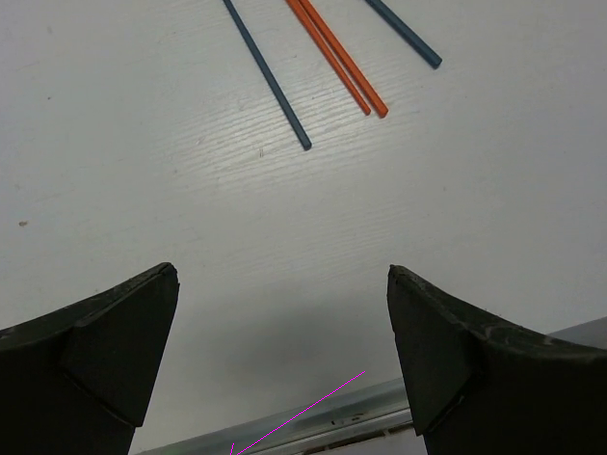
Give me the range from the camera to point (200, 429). 30.3 cm
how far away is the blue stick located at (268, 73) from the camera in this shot 28.7 cm
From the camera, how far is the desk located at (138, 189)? 29.4 cm
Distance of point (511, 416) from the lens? 6.5 cm
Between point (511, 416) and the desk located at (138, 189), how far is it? 29.0 cm
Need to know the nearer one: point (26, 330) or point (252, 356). point (26, 330)
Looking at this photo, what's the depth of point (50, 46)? 28.9 cm
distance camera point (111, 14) 28.8 cm
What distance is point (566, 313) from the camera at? 29.9 cm
